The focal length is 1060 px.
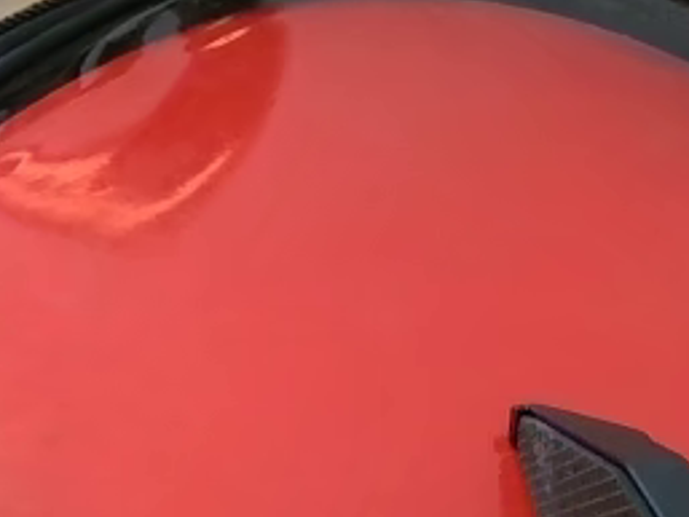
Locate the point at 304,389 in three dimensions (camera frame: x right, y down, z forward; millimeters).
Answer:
(-6, 18, 145)

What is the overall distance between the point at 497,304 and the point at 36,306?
0.217 ft

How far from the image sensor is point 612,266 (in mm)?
164

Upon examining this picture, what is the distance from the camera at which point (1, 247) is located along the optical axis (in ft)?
0.48

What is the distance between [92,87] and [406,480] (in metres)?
0.08

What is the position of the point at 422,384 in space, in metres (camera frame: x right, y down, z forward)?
(0.011, 0.018, 0.149)

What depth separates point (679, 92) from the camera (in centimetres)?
18.3

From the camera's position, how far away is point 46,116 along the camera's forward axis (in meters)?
0.16

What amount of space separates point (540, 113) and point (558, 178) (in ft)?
0.04

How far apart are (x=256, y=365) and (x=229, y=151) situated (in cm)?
3.6

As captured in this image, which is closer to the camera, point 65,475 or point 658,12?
point 65,475

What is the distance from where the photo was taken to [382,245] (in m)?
0.16

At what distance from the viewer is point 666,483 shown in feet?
0.37

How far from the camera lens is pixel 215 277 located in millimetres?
152

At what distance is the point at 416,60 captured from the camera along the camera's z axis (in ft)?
0.59

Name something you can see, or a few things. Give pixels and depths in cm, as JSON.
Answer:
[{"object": "paddle", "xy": [459, 247], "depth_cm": 16.2}]
